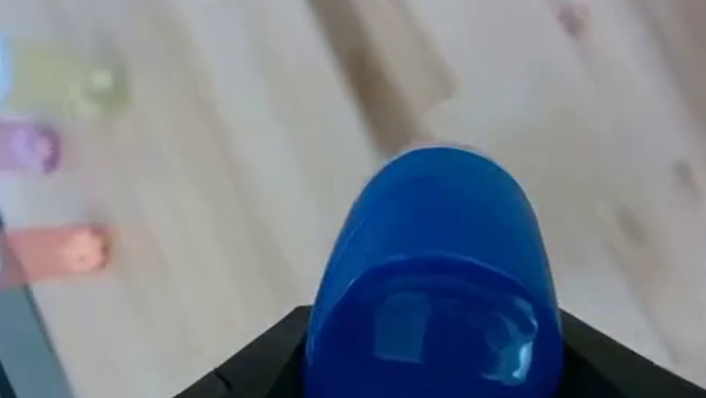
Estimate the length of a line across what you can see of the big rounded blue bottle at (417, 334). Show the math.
Physical span ≈ 3.7 cm
Opposite edges: (307, 334), (561, 334)
Span in the image = 561 - 307 = 254 px
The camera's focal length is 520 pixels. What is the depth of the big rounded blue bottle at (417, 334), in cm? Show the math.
Distance = focal length × physical span / span in the image = 520 × 3.7 / 254 = 7.6 cm
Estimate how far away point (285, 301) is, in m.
0.216
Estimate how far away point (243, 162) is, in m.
0.217
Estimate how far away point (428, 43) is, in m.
0.233
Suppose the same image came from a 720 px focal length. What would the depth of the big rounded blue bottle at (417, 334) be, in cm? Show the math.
Distance = focal length × physical span / span in the image = 720 × 3.7 / 254 = 10.5 cm
